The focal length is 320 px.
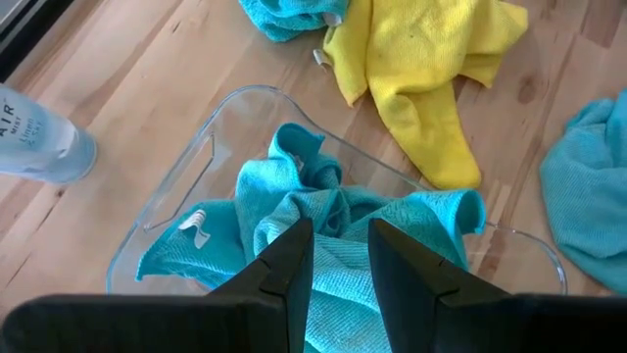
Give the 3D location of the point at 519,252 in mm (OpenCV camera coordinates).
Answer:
(202, 72, 311)

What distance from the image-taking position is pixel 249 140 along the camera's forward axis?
315mm

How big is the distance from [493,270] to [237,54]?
1.107ft

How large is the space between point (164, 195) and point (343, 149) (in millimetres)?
178

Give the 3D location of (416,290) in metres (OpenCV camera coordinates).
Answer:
(0.021, 0.023, 0.067)

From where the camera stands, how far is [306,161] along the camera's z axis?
0.833 ft

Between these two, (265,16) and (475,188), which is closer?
(265,16)

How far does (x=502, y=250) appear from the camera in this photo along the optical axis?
310 millimetres

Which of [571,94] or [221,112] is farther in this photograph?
[571,94]

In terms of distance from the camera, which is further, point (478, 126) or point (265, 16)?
point (478, 126)

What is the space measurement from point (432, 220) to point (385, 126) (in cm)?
13.8

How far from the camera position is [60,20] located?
1.070ft

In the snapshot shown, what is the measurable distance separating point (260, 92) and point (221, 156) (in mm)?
77

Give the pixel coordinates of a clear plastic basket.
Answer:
[201, 147]

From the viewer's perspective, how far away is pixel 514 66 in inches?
13.88

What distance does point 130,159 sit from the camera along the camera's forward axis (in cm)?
30.4

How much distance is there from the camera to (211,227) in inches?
9.41

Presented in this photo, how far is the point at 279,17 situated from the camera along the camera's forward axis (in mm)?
287
